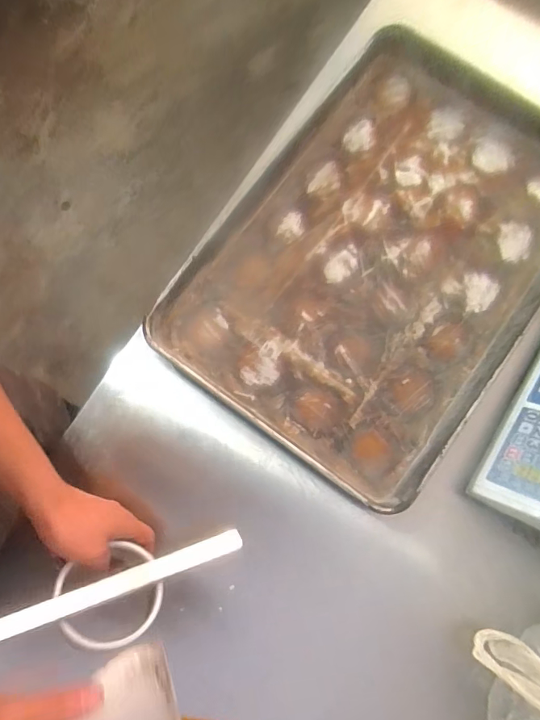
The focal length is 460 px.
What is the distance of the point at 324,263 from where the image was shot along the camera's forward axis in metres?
0.664

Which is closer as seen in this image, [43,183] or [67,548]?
[67,548]

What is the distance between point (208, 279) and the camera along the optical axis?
65.4cm

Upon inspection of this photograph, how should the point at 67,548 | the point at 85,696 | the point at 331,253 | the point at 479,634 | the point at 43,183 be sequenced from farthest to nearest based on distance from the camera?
the point at 43,183 > the point at 331,253 > the point at 479,634 > the point at 67,548 > the point at 85,696

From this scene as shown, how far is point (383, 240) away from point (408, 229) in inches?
1.61

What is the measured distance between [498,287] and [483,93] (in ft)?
1.052

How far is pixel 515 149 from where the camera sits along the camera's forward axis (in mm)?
729

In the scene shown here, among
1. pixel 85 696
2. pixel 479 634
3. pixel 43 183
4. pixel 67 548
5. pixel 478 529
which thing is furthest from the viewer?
pixel 43 183

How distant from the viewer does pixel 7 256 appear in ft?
5.144

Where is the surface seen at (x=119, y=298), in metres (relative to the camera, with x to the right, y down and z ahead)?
(-0.507, -0.200, 1.540)

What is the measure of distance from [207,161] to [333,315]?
3.941ft

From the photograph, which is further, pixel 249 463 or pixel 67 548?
pixel 249 463

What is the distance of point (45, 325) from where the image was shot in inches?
60.01

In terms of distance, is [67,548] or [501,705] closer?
[67,548]

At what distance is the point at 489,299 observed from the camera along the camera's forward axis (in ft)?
2.162

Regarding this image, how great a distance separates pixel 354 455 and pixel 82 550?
343 mm

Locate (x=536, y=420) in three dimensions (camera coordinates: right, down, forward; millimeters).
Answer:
(325, 77, 567)

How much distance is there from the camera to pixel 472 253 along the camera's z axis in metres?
0.678

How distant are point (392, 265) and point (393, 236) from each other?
0.145 ft

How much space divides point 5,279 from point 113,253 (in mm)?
380

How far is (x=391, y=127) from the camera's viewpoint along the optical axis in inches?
28.64

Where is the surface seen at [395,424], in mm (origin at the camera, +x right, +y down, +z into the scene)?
(165, 88, 604)

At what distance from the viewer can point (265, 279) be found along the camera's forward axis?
658 mm
